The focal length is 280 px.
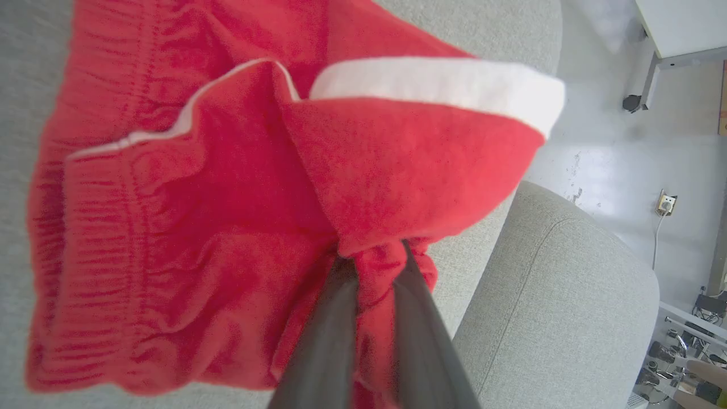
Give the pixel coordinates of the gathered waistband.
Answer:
(84, 216)

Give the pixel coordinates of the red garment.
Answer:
[199, 199]

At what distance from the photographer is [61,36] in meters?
0.090

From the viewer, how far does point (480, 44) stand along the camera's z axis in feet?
0.641
